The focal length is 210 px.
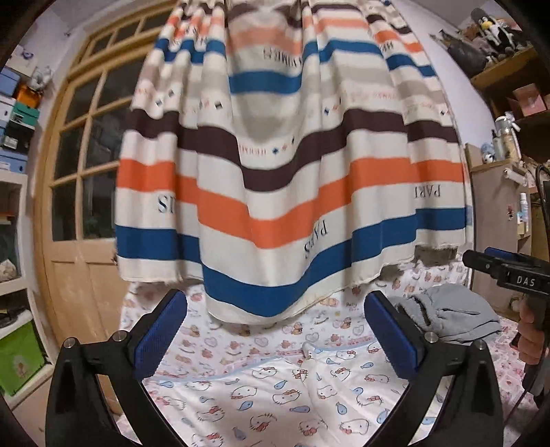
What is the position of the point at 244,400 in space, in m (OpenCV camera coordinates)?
(-0.051, 0.300, 0.279)

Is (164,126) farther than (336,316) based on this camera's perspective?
No

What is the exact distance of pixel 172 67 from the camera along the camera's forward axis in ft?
1.28

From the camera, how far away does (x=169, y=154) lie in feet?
1.28

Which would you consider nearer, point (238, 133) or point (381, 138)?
point (381, 138)

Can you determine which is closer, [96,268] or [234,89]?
[234,89]

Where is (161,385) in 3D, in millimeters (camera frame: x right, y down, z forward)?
(-227, 316, 295)

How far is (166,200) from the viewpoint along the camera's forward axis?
0.39 metres

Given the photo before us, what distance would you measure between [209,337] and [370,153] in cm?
57.4

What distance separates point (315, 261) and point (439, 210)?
0.40 meters

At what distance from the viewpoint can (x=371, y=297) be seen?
9.8 cm

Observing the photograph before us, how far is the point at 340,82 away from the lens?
1.375 ft

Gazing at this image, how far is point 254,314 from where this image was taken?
1.293 ft

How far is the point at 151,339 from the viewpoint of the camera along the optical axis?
6.6cm

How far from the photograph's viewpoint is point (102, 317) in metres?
0.61

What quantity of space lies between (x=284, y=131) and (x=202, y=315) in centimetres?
48.8

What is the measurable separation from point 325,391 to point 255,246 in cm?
30.9
